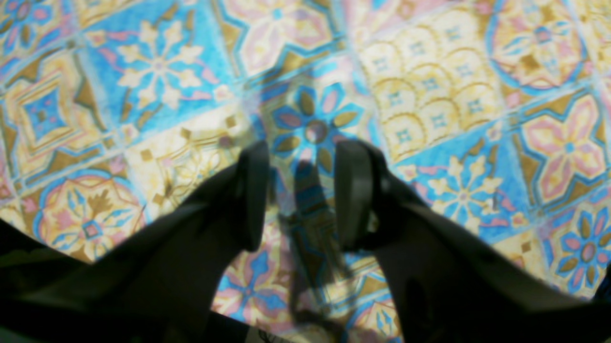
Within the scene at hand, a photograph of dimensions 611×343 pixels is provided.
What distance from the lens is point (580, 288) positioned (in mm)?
206

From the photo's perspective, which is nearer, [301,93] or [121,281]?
[121,281]

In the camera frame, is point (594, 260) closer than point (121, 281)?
No

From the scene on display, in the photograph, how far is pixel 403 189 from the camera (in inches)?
3.50

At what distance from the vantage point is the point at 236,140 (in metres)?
0.189

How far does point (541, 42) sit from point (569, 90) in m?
0.043

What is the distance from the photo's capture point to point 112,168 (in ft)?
0.614

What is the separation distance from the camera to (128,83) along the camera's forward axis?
0.606ft

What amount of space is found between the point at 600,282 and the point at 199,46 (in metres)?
0.366

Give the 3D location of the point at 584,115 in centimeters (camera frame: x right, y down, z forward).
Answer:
(21.3, -4.6, 19.7)

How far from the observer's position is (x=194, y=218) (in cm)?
7.2

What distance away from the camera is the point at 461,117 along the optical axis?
0.633 feet

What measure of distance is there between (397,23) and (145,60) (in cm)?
18.4

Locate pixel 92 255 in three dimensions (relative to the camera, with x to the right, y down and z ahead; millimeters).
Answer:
(-160, 60, 189)

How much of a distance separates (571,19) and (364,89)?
0.169 meters

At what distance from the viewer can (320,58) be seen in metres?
0.188

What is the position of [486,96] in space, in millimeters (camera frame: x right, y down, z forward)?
(132, -58, 192)

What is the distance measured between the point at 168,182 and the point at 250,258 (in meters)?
0.083

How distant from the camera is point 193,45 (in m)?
0.185

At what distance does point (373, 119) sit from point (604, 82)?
0.184 metres
